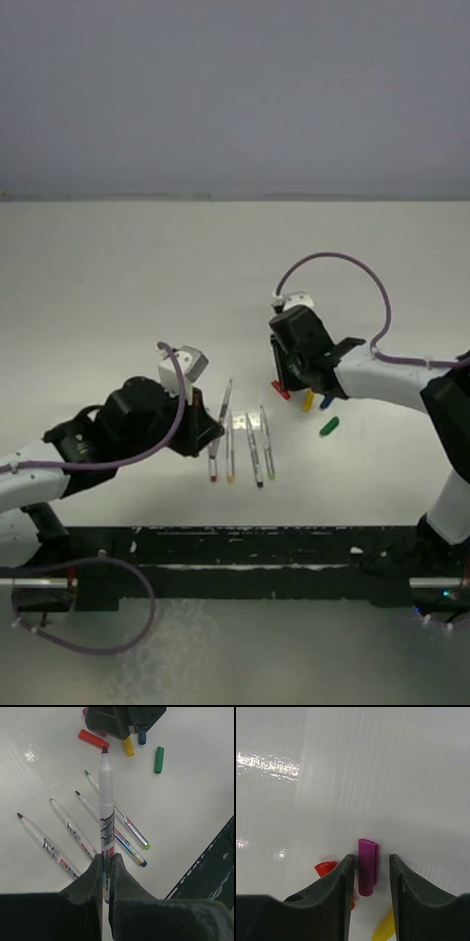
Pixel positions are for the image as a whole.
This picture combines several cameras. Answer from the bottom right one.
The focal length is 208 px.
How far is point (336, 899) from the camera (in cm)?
7.3
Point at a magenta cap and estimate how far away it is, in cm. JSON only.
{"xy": [365, 876], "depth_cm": 15.0}
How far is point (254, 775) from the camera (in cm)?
13.6
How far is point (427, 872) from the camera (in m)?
0.153
